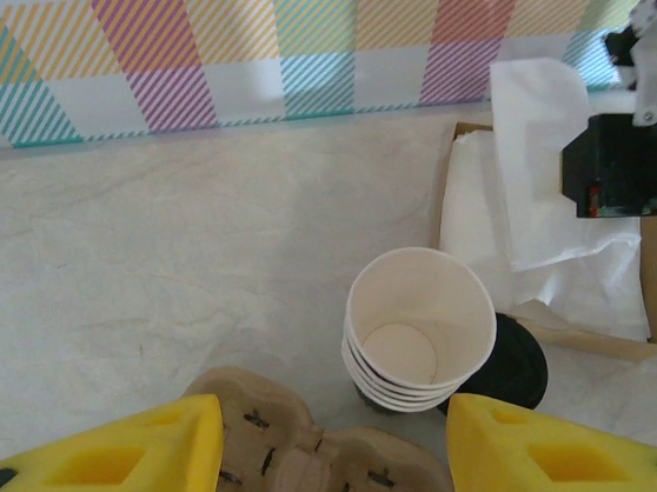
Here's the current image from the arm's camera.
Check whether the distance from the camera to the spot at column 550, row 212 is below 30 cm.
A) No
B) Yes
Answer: A
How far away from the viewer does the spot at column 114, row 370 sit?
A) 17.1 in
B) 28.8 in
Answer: A
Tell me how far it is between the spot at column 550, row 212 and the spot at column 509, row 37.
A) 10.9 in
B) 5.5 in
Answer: A
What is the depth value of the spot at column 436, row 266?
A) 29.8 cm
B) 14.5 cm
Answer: A
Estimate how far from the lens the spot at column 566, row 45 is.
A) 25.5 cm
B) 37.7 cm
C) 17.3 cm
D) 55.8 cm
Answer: D
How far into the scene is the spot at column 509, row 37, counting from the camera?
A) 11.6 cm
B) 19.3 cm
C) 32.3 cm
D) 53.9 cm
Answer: D
